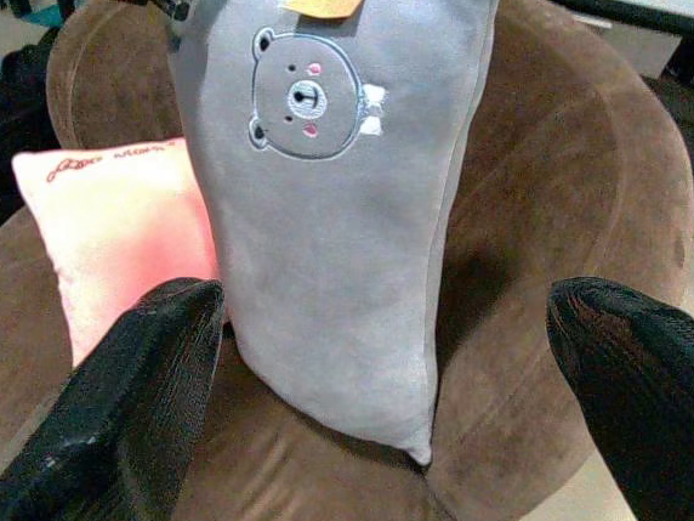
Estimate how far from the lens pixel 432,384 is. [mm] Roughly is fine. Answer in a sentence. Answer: The scene depth at pixel 432,384 is 423 mm.
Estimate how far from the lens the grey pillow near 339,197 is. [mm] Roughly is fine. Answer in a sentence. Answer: The scene depth at the grey pillow near 339,197 is 325 mm.
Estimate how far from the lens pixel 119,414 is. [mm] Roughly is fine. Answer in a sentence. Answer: The scene depth at pixel 119,414 is 61 mm.
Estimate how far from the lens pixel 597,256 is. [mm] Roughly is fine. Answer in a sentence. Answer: The scene depth at pixel 597,256 is 401 mm.
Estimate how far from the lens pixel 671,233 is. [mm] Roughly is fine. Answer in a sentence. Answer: The scene depth at pixel 671,233 is 416 mm.
